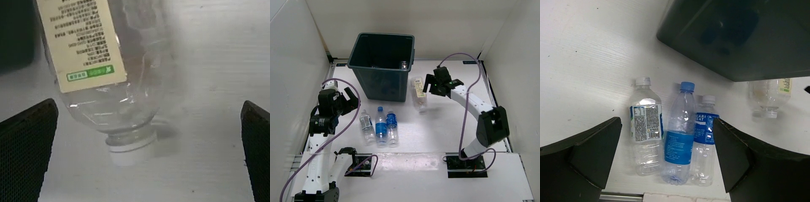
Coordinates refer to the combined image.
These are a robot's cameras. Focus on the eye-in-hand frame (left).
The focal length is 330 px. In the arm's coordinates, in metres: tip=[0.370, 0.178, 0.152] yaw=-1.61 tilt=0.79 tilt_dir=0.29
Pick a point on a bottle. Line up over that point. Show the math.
Bottle: pixel (87, 25)
Where the gripper would land: (207, 68)
Error right in the picture ≈ -0.063 m
Error up in the picture ≈ 0.037 m
Picture right, in the arm's axes = (cos(yaw), sin(yaw)) = (cos(-1.61), sin(-1.61)) = (-0.039, -0.999)
Picture up, in the arm's axes = (-sin(yaw), cos(yaw)) = (0.999, -0.039)
Move = error right × picture right + error up × picture up = -0.063 × (-0.039, -0.999) + 0.037 × (0.999, -0.039) = (0.039, 0.061) m
New position = tip + move = (0.370, 0.178) + (0.039, 0.061) = (0.409, 0.239) m
Distance to move = √(0.039² + 0.061²) = 0.072 m
Already lined up (within 0.02 m)? 0.072 ≥ 0.02, so no
